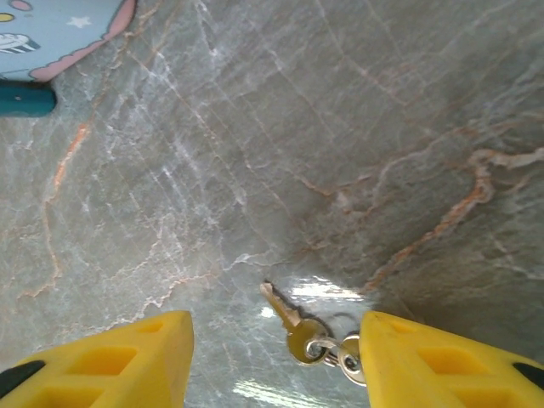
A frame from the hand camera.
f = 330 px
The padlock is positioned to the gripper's left.
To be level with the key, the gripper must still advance 1.6 cm.
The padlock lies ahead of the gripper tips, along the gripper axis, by 8.3 cm.
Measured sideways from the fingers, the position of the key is 0.3 cm right.
